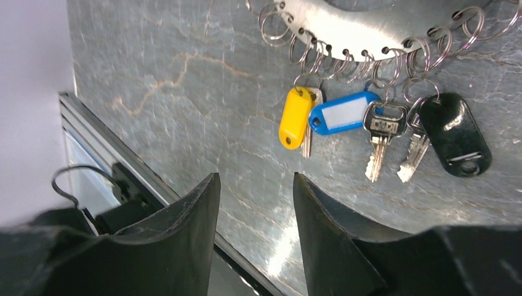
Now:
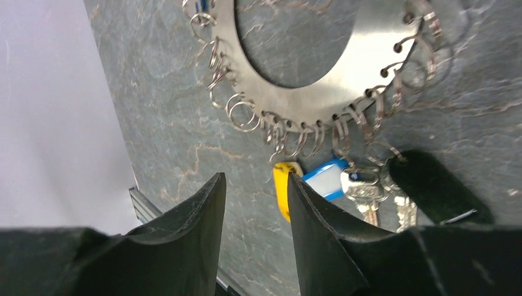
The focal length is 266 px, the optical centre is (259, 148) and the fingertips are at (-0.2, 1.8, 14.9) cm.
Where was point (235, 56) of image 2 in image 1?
out of view
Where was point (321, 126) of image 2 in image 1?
[366, 56]
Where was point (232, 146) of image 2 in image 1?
[242, 62]
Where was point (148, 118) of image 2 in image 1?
[122, 8]
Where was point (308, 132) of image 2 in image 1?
[349, 60]
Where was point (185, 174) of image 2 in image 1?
[160, 85]
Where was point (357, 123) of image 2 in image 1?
[405, 61]
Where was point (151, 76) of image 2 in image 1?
out of view
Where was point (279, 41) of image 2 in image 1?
out of view
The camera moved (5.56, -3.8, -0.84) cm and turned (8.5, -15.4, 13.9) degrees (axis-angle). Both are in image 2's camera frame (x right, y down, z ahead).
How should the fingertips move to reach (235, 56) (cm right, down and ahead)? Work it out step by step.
In image 1: out of view, so can't triangulate
Estimated depth ~ 18.9 cm
Right of the camera = (x - centre x) * depth / focal length = (235 - 259) * 18.9 / 266 = -1.7 cm
Down from the camera = (y - centre y) * depth / focal length = (56 - 148) * 18.9 / 266 = -6.5 cm
Offset = (right, down, depth) - fingertips = (-1.7, -6.5, 18.9) - (-0.2, 1.8, 14.9) = (-1.5, -8.3, 4.0) cm
Between the fingers? no
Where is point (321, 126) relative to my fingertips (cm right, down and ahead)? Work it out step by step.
In image 1: (366, 56)
Lens distortion: small
Without the rotation = (366, 56) rotated by (-8.5, 15.4, -13.9) degrees = (428, 54)
Shift in x = 428 - 321 = 107 px
Pixels from centre = 428 - 259 = 169 px
Depth = (focal length * move right - pixels from centre * move ahead) / shift = (266 * 5.56 - 169 * (-0.84)) / 107 = (1478.96 - (-141.96)) / 107 = 1620.92 / 107 = 15.1 cm
Right of the camera = (x - centre x) * depth / focal length = (321 - 259) * 15.1 / 266 = 3.5 cm
Down from the camera = (y - centre y) * depth / focal length = (126 - 148) * 15.1 / 266 = -1.2 cm
Offset = (right, down, depth) - fingertips = (3.5, -1.2, 15.1) - (-0.2, 1.8, 14.9) = (3.7, -3.0, 0.2) cm
Between the fingers? no
